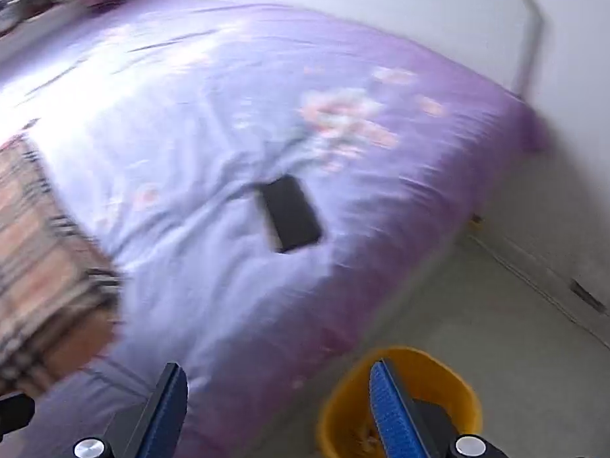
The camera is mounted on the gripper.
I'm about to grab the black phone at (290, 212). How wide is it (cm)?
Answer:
Approximately 7.9 cm
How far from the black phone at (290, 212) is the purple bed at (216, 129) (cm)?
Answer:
Approximately 30.9 cm
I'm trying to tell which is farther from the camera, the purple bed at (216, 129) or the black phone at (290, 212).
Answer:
The purple bed
